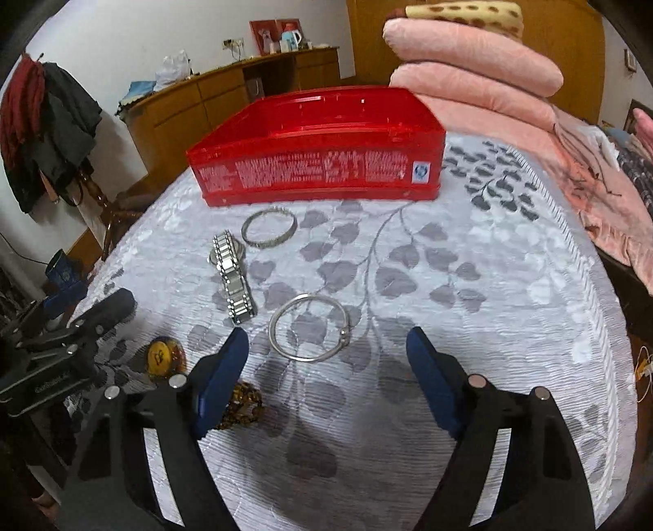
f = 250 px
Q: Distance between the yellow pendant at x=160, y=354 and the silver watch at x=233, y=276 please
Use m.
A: 0.079
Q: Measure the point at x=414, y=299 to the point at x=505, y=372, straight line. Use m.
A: 0.076
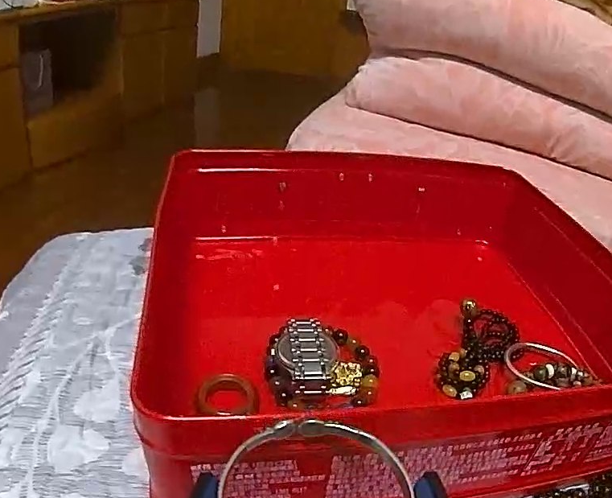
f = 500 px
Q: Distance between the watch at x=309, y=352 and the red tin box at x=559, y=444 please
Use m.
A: 0.118
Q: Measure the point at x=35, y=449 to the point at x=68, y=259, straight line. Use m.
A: 0.162
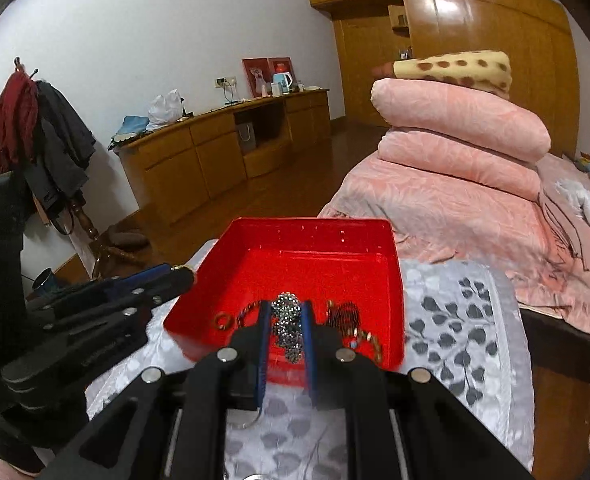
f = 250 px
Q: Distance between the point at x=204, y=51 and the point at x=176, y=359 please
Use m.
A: 2.339
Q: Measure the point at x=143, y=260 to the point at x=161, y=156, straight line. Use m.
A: 0.649
